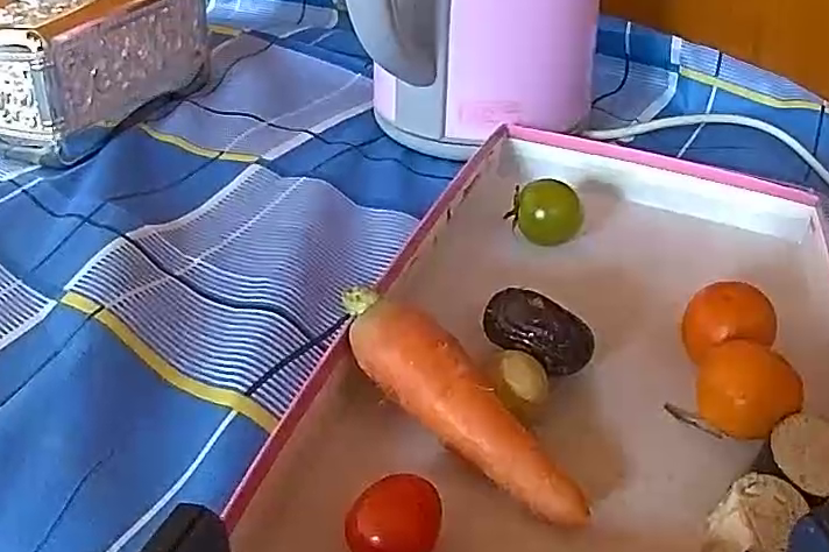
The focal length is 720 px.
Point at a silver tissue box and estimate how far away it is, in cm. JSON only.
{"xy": [79, 64], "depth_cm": 37.0}
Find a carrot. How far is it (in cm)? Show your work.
Pixel: (465, 408)
Edge pixels: (354, 311), (588, 508)
Size in the image = sqrt((588 - 354)^2 + (508 - 311)^2) = 306 px
Physical size: about 9.7 cm
Distance from the camera = focal length * physical size / size in the image = 720 * 9.7 / 306 = 22.8 cm
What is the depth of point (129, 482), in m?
0.207
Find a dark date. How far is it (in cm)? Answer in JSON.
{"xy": [537, 330], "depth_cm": 25.1}
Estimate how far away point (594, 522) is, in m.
0.217
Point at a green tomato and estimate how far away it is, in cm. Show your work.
Pixel: (548, 209)
Edge pixels: (511, 212), (583, 212)
Size in the image = 583 - 511 = 72 px
Physical size: about 3.4 cm
Distance from the camera = focal length * physical size / size in the image = 720 * 3.4 / 72 = 34.0 cm
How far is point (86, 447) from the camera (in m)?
0.214
